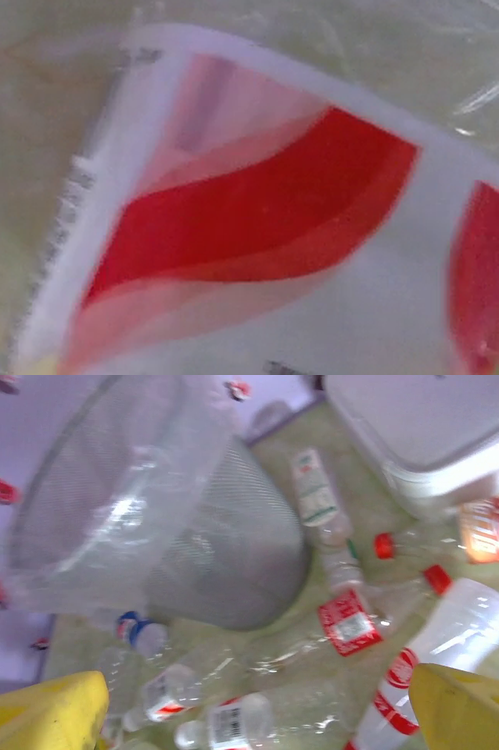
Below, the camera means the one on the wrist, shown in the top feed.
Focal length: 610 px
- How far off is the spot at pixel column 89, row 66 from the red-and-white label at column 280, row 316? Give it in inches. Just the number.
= 3
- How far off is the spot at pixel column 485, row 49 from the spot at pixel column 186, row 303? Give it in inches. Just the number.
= 4
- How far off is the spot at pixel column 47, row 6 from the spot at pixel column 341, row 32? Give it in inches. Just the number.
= 2
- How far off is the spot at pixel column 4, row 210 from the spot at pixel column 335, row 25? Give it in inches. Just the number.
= 3
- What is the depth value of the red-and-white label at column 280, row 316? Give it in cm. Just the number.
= 5
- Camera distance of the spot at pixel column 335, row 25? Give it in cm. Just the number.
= 12
